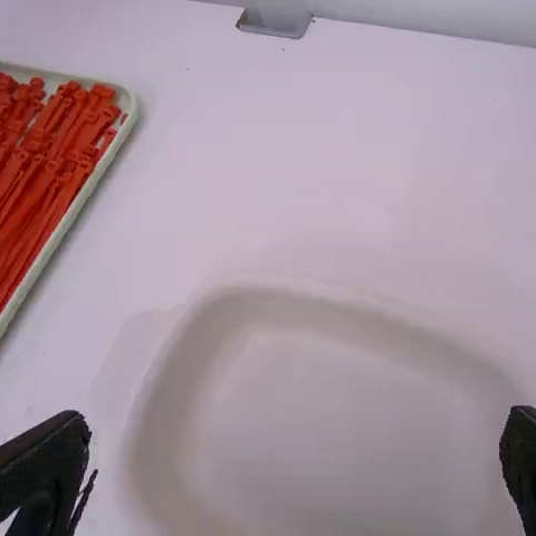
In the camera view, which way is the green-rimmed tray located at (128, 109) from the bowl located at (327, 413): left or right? left
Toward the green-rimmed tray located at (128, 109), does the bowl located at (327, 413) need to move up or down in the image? up
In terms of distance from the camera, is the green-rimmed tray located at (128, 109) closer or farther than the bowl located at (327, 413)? farther
